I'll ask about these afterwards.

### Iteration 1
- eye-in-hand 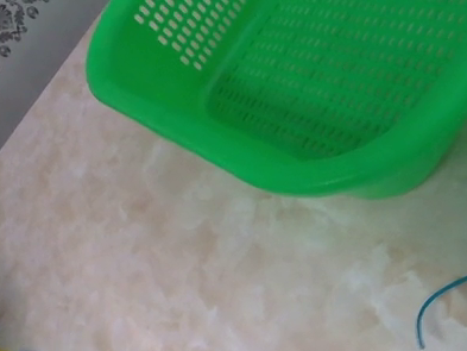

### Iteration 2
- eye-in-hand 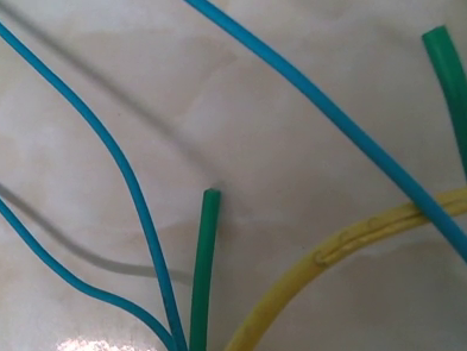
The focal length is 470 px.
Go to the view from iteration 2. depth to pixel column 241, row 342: 0.063 meters
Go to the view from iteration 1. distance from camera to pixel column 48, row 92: 0.553 meters
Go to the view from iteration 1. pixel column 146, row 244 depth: 0.357 meters
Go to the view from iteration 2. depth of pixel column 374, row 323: 0.081 meters
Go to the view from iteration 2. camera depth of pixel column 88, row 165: 0.090 meters
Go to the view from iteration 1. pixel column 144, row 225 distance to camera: 0.367 meters
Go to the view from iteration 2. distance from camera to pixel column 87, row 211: 0.090 meters
